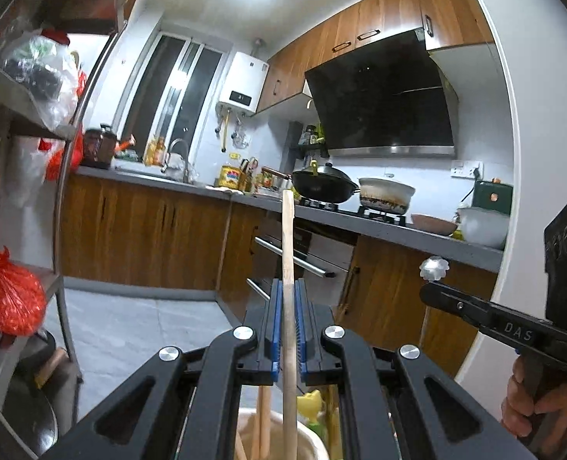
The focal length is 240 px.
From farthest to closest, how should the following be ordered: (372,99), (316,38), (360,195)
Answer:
1. (316,38)
2. (372,99)
3. (360,195)

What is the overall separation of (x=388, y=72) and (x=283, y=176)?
0.82 metres

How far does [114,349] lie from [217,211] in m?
1.04

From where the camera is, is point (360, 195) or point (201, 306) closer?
point (360, 195)

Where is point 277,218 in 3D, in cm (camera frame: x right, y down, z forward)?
(-2.6, -5.1, 105.1)

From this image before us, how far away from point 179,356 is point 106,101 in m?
2.02

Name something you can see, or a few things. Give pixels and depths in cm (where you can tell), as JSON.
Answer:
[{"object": "long wooden chopstick", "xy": [288, 243], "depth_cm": 14.6}, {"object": "white holder", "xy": [312, 444]}]

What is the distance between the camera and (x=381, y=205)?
2.772ft

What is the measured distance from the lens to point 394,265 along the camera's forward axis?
1.820 ft

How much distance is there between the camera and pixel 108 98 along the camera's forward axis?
48.31 inches

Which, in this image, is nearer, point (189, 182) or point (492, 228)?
point (492, 228)

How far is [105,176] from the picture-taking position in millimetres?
1073

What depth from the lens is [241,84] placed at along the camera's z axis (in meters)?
1.73

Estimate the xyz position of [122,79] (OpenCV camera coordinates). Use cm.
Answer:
(-125.1, -115.8, 124.4)

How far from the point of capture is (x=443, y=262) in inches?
6.69

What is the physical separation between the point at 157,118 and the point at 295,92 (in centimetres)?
122.0

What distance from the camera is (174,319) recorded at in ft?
4.05

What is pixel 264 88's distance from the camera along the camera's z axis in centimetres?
181.1
